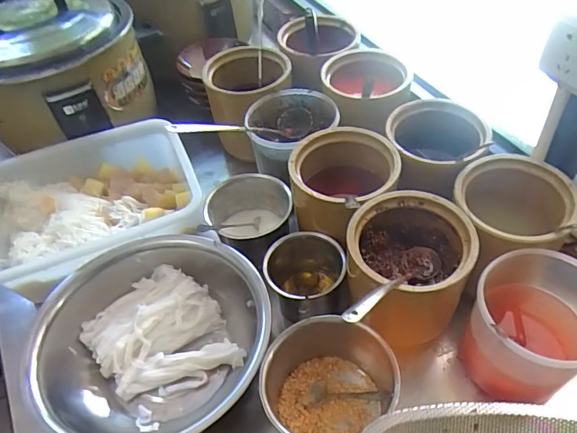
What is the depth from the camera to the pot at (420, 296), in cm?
61.2
